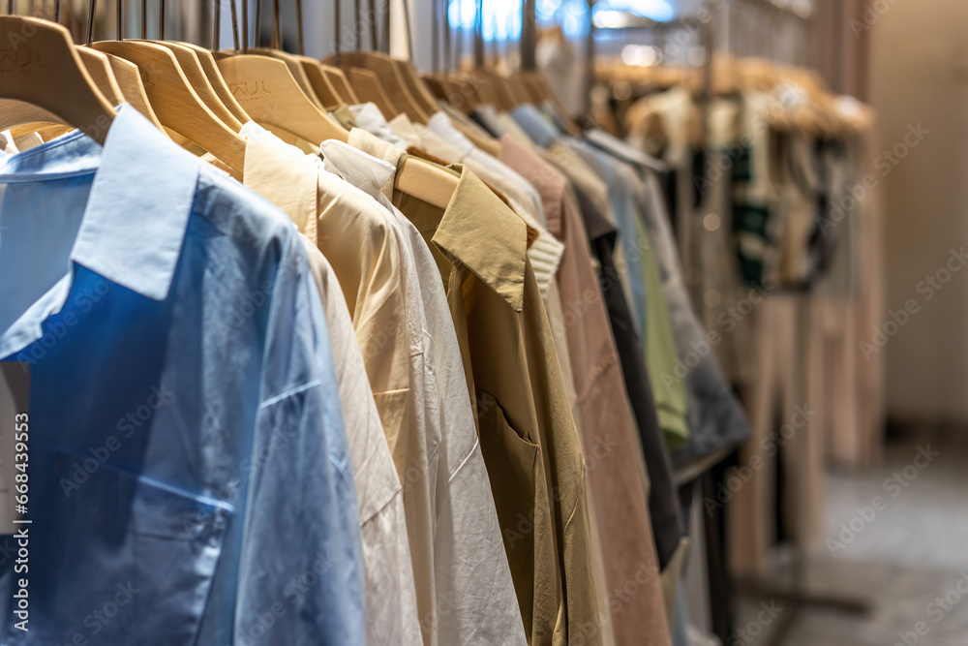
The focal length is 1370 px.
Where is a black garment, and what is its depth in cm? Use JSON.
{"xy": [636, 387], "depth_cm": 157.5}
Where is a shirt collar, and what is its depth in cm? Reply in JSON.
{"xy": [471, 227], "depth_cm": 123.2}
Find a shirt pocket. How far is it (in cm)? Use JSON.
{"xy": [512, 491], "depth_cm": 131.7}
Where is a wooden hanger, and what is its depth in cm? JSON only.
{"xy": [179, 99], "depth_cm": 120.8}
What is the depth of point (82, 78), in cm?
110.4
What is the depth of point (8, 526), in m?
1.102
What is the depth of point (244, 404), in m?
1.072
